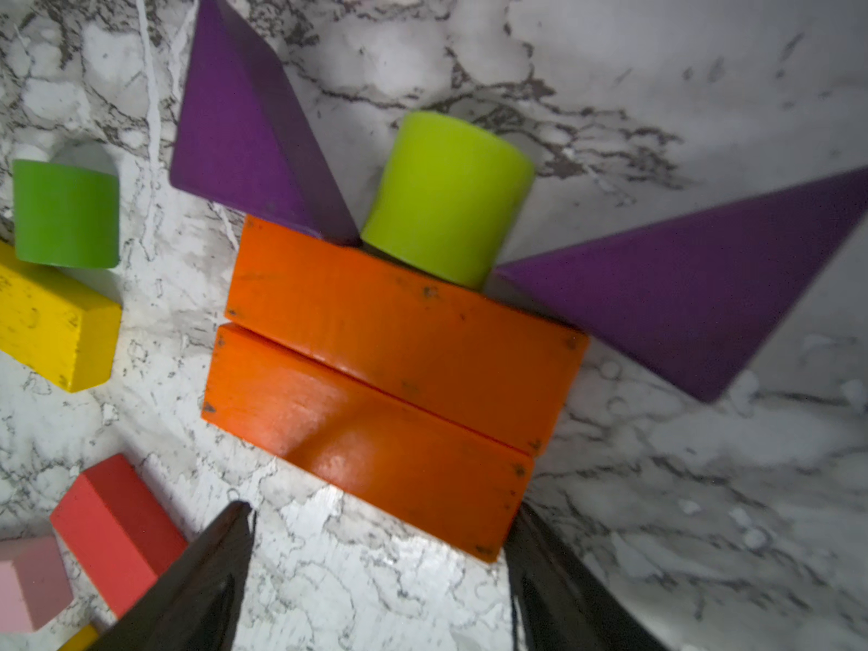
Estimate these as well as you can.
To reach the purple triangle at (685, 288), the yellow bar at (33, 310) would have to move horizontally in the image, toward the right.
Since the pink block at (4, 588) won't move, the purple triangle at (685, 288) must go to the left in the image to meet it.
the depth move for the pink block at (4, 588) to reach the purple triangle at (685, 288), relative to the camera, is closer
